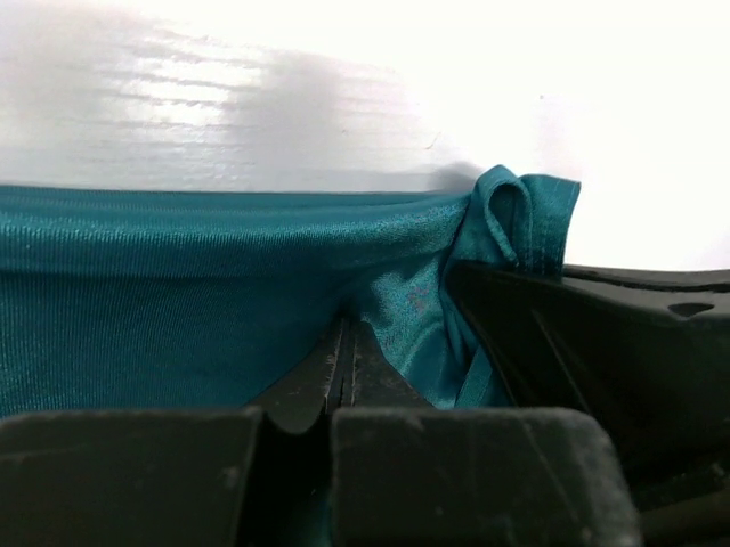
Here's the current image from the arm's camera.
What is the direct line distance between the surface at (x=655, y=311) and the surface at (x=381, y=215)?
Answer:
3.0 inches
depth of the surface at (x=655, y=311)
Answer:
4.1 inches
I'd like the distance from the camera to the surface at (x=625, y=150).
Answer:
9.9 inches
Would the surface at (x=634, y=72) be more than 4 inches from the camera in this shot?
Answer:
yes
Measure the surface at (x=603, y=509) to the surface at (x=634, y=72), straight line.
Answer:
10.6 inches
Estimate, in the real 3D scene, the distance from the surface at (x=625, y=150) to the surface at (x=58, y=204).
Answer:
10.6 inches
